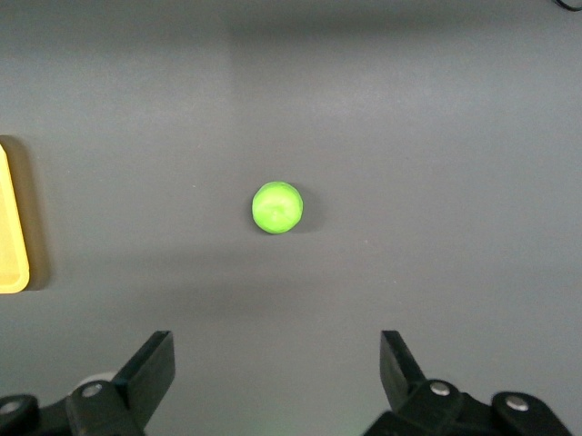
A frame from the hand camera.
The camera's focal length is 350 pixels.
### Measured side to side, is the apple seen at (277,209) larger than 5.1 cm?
yes

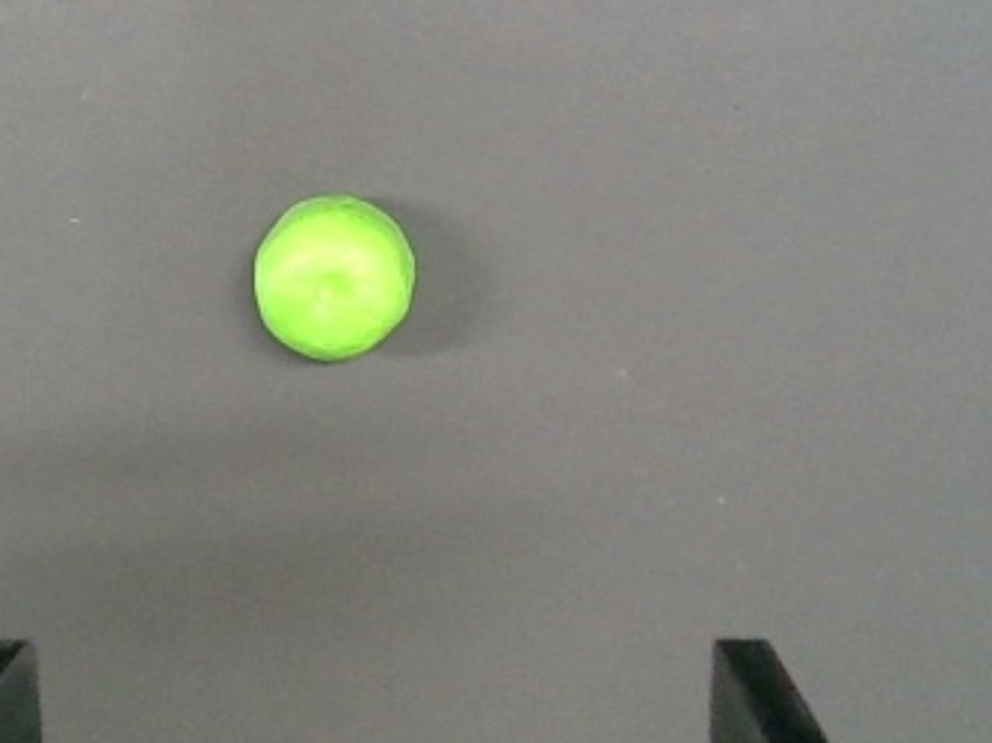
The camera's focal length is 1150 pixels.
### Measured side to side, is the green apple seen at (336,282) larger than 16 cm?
no

